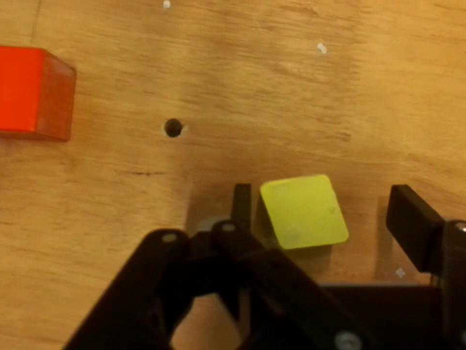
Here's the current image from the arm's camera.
in this photo, which way does the yellow block near (305, 212) have to slide to end up at the red block near (0, 90): right or left? left
Do you think the yellow block near (305, 212) is narrow enough for the gripper fingers if they open to 0.06 m? (yes/no) yes
Which way in the image, up or down, should the robot move the yellow block near (305, 212) to put it at the red block near (0, 90)? up
